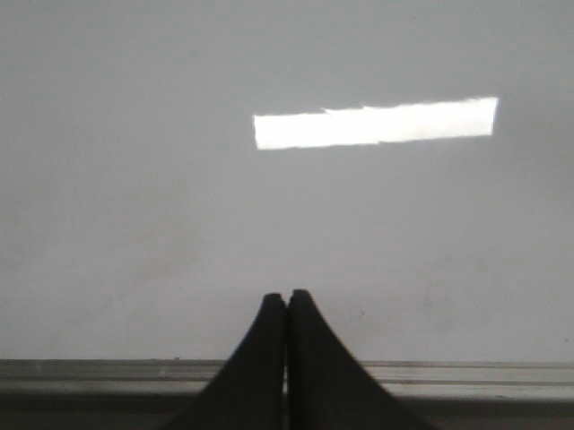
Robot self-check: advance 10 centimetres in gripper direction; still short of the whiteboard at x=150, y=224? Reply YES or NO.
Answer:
YES
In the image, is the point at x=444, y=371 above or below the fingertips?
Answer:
below
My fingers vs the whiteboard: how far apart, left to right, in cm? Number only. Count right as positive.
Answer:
-8.7
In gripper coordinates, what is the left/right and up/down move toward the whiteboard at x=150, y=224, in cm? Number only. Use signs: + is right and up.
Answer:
(-8.7, -3.7)
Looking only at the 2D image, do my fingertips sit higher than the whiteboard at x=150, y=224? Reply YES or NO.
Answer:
NO
